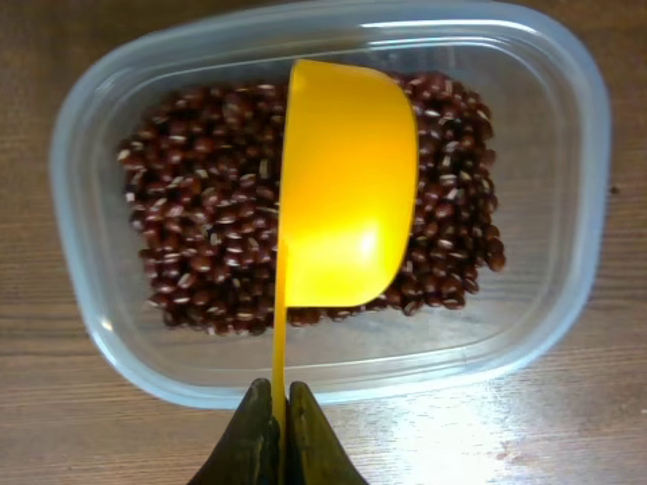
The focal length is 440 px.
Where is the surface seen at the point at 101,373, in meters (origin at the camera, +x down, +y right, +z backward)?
(0.068, -0.114, -0.215)

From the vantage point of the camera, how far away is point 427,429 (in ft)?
0.804

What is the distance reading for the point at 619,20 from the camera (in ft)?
0.648

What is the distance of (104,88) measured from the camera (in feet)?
0.374

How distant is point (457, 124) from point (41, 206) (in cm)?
18.3

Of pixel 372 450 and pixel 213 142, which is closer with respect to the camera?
pixel 213 142

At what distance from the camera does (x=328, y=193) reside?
0.342 ft

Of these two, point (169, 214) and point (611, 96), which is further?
point (611, 96)

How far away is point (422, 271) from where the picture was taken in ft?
0.578

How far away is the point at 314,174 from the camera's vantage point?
0.340 ft

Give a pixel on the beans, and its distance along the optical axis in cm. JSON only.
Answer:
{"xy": [194, 231], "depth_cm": 14.9}

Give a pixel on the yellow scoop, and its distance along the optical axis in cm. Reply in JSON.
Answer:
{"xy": [349, 189], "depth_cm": 10.5}

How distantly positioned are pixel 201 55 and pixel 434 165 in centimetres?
9.4

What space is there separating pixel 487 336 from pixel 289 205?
0.169 metres

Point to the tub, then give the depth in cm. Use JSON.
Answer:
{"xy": [100, 324], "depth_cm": 13.1}

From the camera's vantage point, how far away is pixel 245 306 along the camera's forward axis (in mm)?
158

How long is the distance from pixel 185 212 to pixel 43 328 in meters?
0.120

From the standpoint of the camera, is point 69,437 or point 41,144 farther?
point 69,437

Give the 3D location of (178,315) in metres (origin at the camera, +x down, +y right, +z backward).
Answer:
(0.027, -0.053, -0.156)

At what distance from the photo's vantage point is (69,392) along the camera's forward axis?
0.216 metres
